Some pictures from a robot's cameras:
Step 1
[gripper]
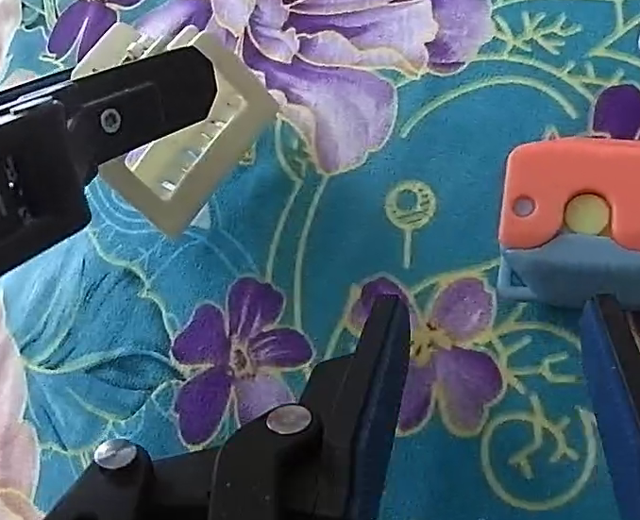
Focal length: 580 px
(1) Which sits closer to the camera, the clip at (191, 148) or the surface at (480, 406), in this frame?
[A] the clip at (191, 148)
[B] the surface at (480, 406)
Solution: B
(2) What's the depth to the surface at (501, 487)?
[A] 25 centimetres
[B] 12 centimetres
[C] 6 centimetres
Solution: B
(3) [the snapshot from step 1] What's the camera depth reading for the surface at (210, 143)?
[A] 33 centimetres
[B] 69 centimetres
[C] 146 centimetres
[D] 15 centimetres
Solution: D
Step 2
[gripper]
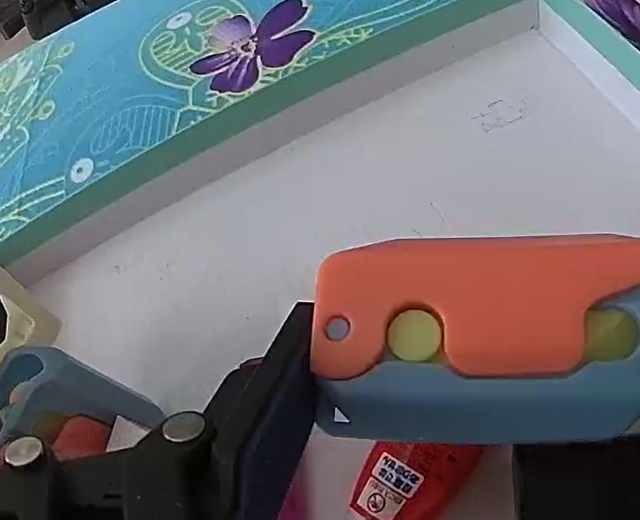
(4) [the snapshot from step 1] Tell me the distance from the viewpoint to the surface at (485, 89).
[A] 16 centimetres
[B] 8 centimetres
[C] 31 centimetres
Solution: A
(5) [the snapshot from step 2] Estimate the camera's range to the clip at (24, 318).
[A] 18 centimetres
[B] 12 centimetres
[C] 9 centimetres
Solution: A
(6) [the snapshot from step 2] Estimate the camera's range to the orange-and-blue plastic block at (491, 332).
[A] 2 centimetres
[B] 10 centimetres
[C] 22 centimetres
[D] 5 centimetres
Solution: B
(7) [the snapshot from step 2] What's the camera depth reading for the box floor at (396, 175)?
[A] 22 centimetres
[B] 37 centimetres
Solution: A
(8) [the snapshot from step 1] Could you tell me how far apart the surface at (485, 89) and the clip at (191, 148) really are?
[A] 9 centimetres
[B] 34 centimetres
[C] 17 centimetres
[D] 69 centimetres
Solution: A
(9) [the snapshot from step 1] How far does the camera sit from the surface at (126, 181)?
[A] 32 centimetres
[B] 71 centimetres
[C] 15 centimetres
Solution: C
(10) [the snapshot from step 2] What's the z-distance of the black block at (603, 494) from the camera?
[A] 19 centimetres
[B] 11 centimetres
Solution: B
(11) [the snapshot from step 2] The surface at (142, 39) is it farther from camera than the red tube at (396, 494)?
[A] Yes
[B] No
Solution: A
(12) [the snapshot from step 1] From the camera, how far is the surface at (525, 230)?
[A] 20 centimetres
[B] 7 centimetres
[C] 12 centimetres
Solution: C
